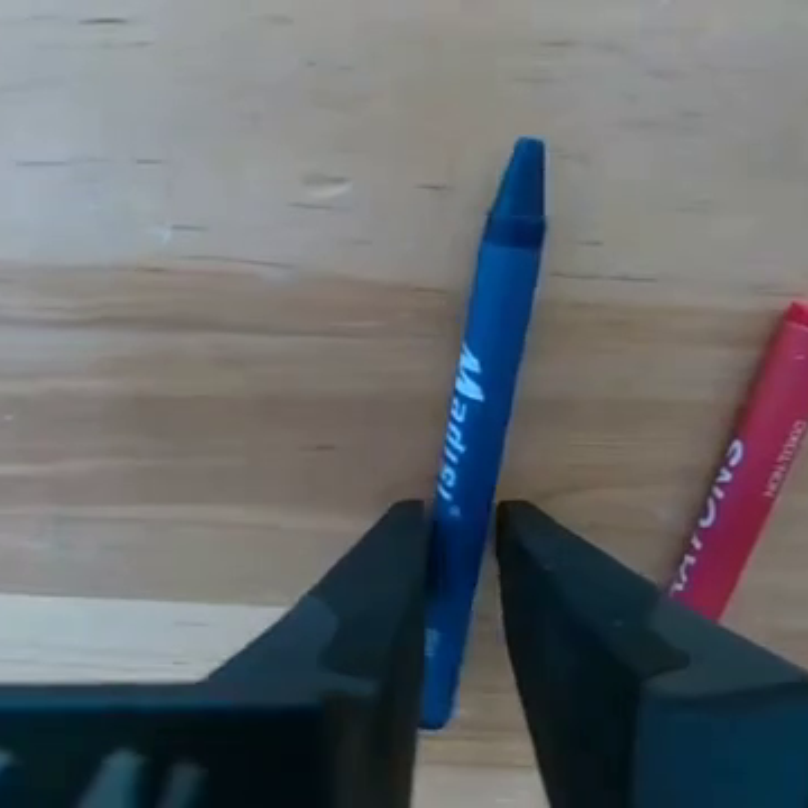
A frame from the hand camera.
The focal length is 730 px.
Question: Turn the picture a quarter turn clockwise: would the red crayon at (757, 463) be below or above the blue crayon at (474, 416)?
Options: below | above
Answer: below

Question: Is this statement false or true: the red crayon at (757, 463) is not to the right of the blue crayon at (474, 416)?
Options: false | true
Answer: false

